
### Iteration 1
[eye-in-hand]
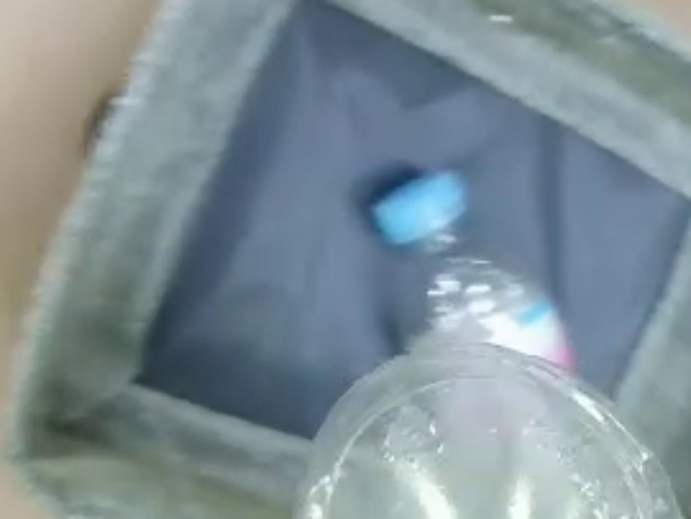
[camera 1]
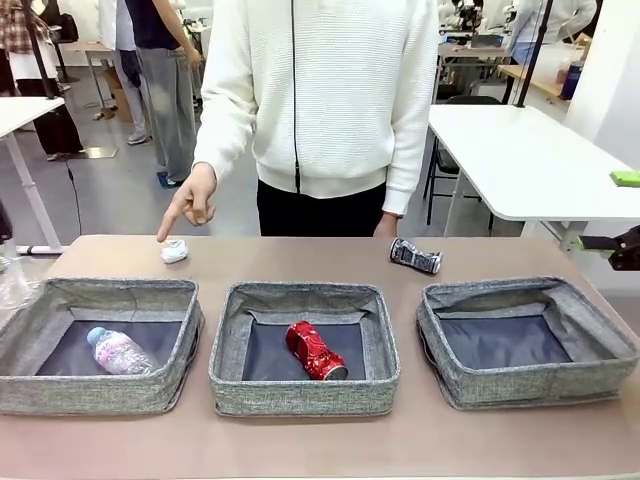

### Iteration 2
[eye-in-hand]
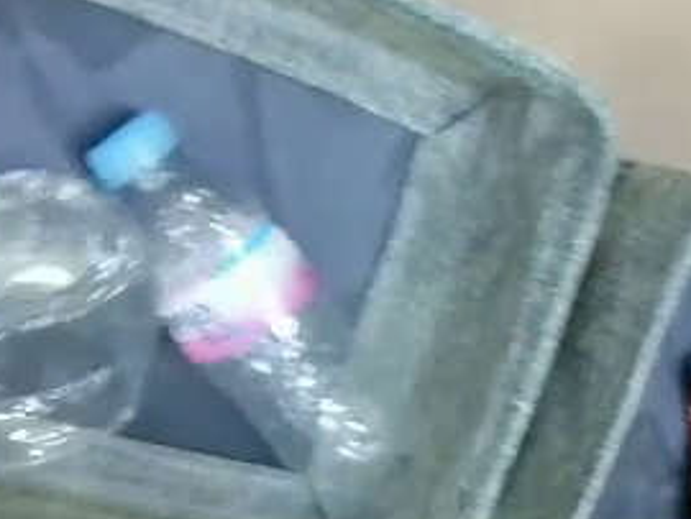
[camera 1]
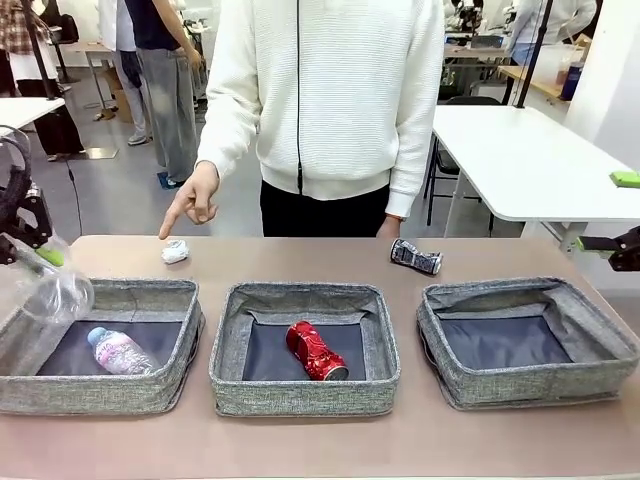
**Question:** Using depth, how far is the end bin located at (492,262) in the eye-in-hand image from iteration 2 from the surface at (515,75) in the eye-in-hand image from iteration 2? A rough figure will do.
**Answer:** approximately 82 millimeters

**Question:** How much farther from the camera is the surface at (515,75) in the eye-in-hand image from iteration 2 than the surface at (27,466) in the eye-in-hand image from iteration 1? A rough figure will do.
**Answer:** 78 millimeters

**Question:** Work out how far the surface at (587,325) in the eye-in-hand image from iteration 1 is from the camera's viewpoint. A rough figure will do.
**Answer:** approximately 395 millimeters

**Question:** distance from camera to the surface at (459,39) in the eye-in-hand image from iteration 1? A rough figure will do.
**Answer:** approximately 357 millimeters

